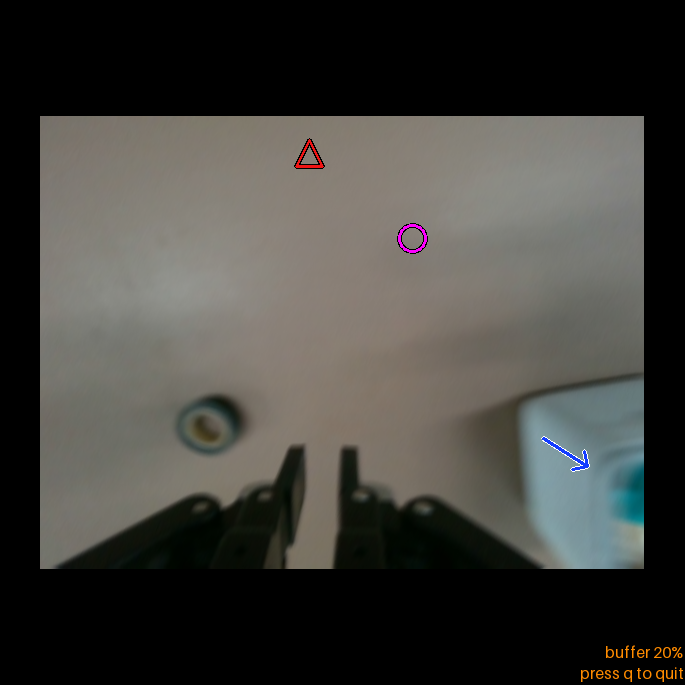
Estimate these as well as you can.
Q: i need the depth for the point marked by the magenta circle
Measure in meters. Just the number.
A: 0.313
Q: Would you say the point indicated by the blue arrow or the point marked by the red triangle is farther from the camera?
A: point marked by the red triangle
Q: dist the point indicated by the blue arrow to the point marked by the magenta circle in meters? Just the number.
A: 0.213
